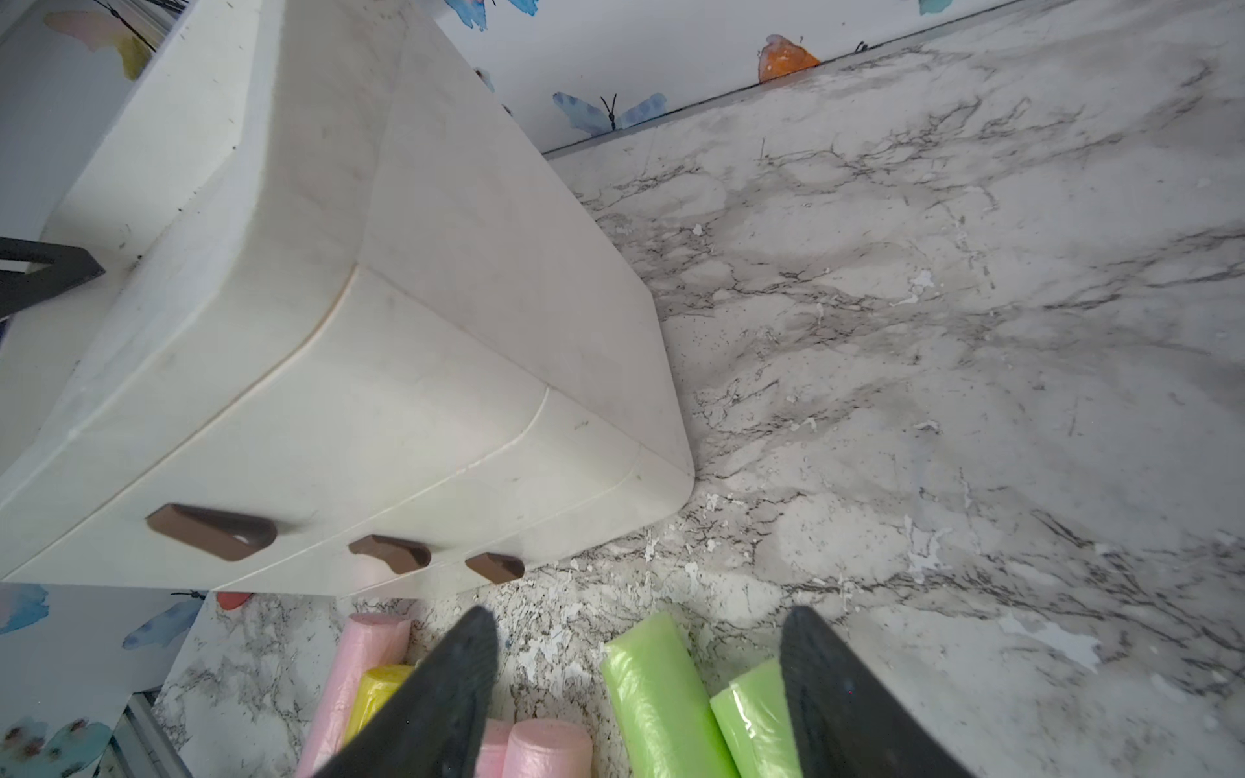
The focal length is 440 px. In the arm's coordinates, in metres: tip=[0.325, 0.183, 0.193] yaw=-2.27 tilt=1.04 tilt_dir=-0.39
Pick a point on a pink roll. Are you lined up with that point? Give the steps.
Pink roll: pixel (551, 747)
Where the gripper would land if lowered straight down: (783, 641)
Offset right in the picture ≈ -0.123 m
Offset up in the picture ≈ -0.049 m
Picture right, in the arm's axes = (cos(yaw), sin(yaw)) = (cos(-2.27), sin(-2.27)) = (-0.644, -0.765)
Picture up, in the arm's axes = (-sin(yaw), cos(yaw)) = (0.765, -0.644)
Move = offset right * picture right + offset up * picture up = -0.123 * (-0.644, -0.765) + (-0.049) * (0.765, -0.644) = (0.042, 0.126) m
Target = tip + move = (0.325, 0.183) + (0.042, 0.126) = (0.367, 0.309) m
Length of the move = sqrt(0.042^2 + 0.126^2) = 0.133 m
Lined up (within 0.02 m)? 0.133 >= 0.02, so no
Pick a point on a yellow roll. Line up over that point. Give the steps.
Yellow roll: pixel (382, 679)
Where the gripper would land if lowered straight down: (783, 641)
Offset right in the picture ≈ -0.272 m
Offset up in the picture ≈ -0.025 m
Picture right, in the arm's axes = (cos(yaw), sin(yaw)) = (cos(-2.27), sin(-2.27)) = (-0.644, -0.765)
Picture up, in the arm's axes = (-sin(yaw), cos(yaw)) = (0.765, -0.644)
Move = offset right * picture right + offset up * picture up = -0.272 * (-0.644, -0.765) + (-0.025) * (0.765, -0.644) = (0.156, 0.224) m
Target = tip + move = (0.325, 0.183) + (0.156, 0.224) = (0.481, 0.407) m
Length of the move = sqrt(0.156^2 + 0.224^2) = 0.273 m
Lined up already (within 0.02 m)? 0.273 >= 0.02, so no
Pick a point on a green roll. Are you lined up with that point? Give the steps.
Green roll: pixel (659, 698)
Where the gripper would land if lowered straight down: (783, 641)
Offset right in the picture ≈ -0.058 m
Offset up in the picture ≈ -0.025 m
Picture right, in the arm's axes = (cos(yaw), sin(yaw)) = (cos(-2.27), sin(-2.27)) = (-0.644, -0.765)
Picture up, in the arm's axes = (-sin(yaw), cos(yaw)) = (0.765, -0.644)
Move = offset right * picture right + offset up * picture up = -0.058 * (-0.644, -0.765) + (-0.025) * (0.765, -0.644) = (0.018, 0.060) m
Target = tip + move = (0.325, 0.183) + (0.018, 0.060) = (0.343, 0.243) m
Length of the move = sqrt(0.018^2 + 0.060^2) = 0.063 m
Lined up (within 0.02 m)? 0.063 >= 0.02, so no
